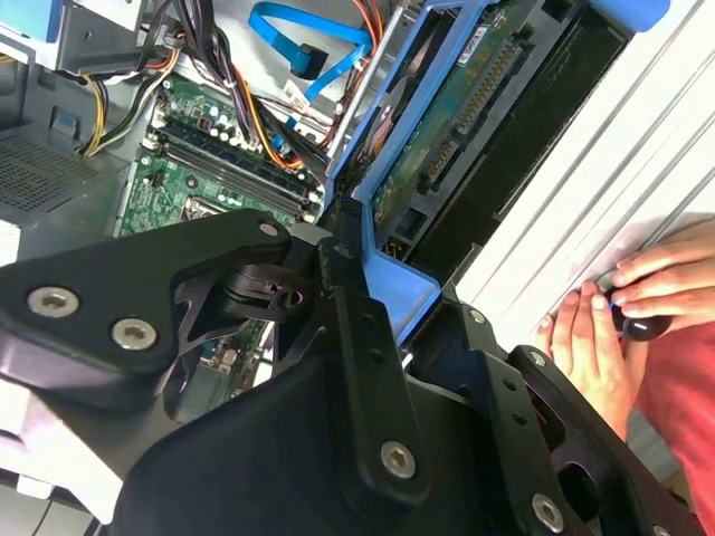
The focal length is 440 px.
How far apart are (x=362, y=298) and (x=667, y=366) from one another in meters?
0.621

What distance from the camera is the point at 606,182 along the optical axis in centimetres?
42.0

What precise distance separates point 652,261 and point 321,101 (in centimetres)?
33.7

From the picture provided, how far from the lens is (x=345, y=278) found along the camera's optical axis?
10.9cm

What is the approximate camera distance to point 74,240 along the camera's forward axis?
1.201 feet

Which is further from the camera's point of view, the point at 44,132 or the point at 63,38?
the point at 44,132

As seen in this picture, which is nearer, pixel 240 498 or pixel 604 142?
pixel 240 498

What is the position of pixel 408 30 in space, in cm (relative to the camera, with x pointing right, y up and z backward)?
(2.8, 12.3, -23.1)

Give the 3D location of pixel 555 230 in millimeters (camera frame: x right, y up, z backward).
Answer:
(201, 35, -444)

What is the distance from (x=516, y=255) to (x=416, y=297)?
0.356 meters

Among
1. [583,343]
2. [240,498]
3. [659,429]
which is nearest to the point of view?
[240,498]

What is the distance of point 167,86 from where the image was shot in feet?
1.212

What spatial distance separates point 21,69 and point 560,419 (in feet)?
1.548

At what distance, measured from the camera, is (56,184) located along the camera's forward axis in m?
0.334

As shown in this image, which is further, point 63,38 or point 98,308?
point 63,38

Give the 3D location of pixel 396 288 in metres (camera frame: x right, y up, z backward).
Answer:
(0.012, -0.007, -0.132)

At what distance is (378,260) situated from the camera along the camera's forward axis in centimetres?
12.9

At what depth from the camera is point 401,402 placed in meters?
0.075

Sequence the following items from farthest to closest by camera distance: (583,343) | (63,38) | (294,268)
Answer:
(583,343) > (63,38) > (294,268)

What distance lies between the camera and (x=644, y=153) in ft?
1.334

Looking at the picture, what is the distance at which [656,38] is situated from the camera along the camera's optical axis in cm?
36.4

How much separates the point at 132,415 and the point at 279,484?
0.025 m
